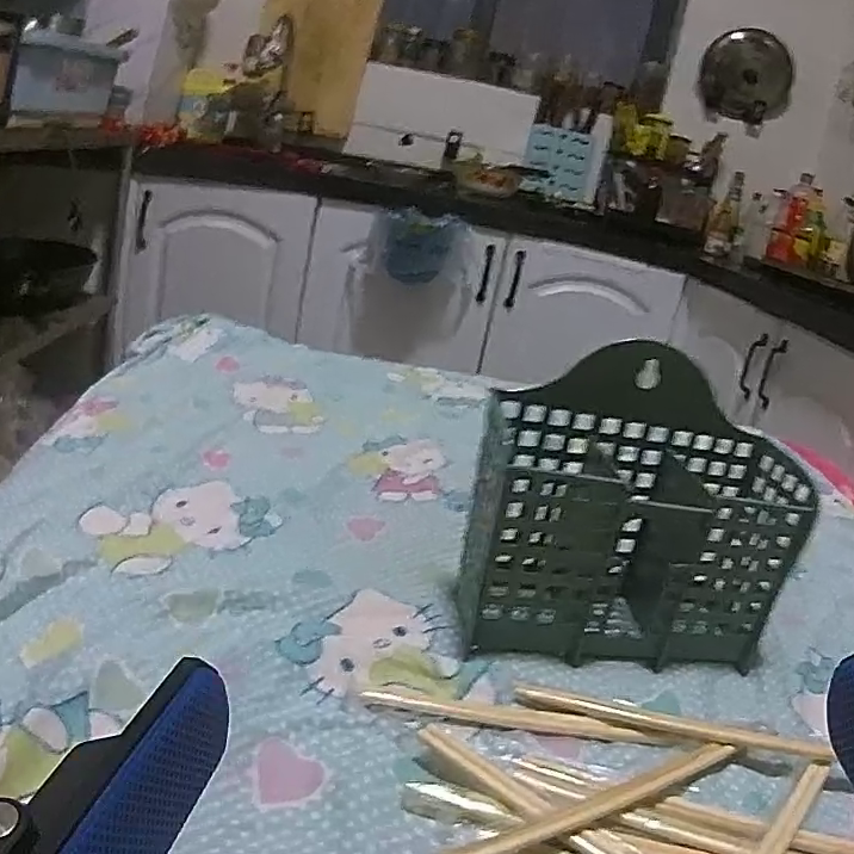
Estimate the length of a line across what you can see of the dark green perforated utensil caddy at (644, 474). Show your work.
Actual span ≈ 17.6 cm
Endpoints: (626, 658), (658, 344)
Span in pixels = √((658 − 626)² + (658 − 344)²) = 316 px
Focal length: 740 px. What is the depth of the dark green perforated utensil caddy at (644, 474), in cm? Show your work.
Depth = focal length × actual span ÷ span in pixels = 740 × 17.6 ÷ 316 = 41.2 cm
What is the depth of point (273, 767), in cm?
26.6
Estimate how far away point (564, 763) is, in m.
0.307
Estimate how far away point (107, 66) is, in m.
1.129
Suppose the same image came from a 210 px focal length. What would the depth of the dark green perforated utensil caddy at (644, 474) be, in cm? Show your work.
Depth = focal length × actual span ÷ span in pixels = 210 × 17.6 ÷ 316 = 11.7 cm
